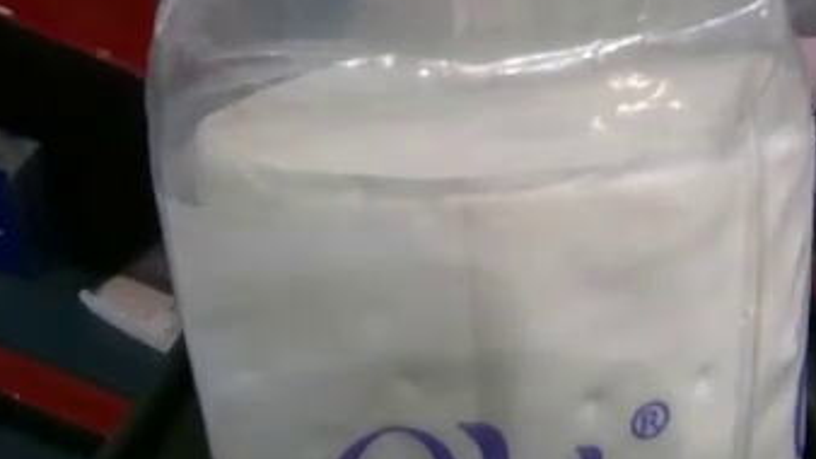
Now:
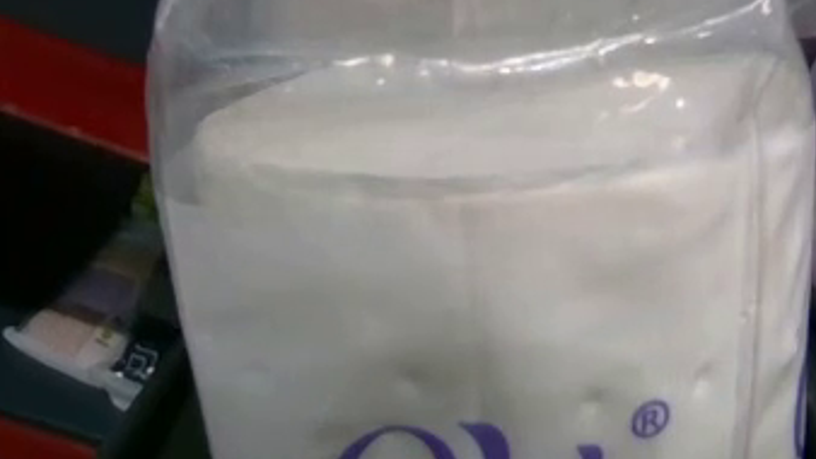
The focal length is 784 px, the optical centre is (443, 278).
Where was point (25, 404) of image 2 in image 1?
[96, 364]
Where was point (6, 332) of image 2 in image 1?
[81, 294]
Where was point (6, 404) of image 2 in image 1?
[78, 363]
